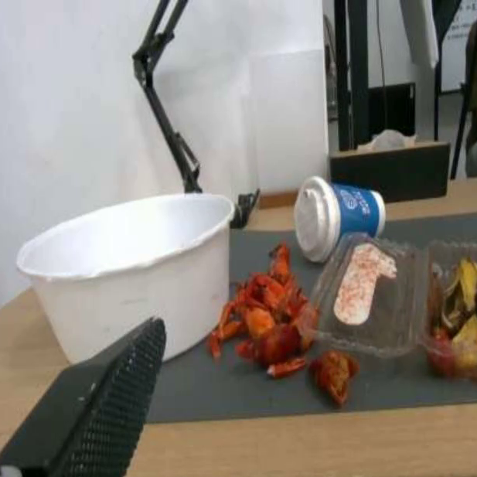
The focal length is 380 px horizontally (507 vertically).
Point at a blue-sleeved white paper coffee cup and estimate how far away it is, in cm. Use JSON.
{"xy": [331, 211], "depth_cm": 48.6}
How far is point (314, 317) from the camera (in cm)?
35.8
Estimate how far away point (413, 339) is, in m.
0.315
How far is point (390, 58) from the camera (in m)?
2.137
